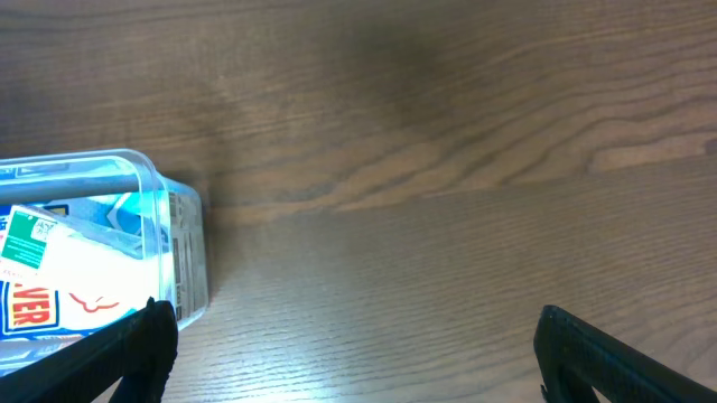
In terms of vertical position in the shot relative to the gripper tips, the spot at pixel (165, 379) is further down.
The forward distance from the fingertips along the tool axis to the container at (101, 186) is 17.6 centimetres.
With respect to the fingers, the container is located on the left.
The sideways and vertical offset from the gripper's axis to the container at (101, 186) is 19.1 centimetres left and 3.2 centimetres down.
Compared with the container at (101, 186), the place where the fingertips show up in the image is lower.
